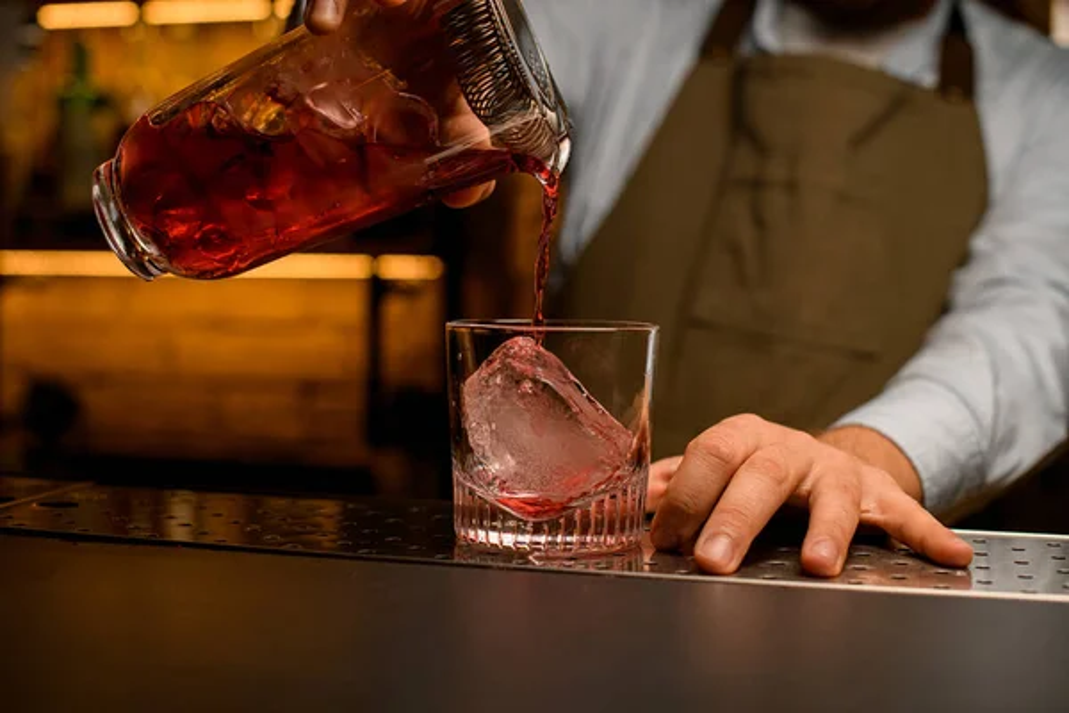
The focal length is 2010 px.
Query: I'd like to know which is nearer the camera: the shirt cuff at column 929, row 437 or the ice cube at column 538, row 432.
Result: ice cube
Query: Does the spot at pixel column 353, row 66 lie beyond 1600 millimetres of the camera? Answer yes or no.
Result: No.
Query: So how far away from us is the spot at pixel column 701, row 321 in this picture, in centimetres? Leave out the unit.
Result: 133.8
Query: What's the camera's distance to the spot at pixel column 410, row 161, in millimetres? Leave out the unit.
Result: 733
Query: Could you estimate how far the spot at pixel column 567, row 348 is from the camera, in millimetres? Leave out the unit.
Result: 712
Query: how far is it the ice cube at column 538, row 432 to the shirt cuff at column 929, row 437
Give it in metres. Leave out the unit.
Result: 0.464
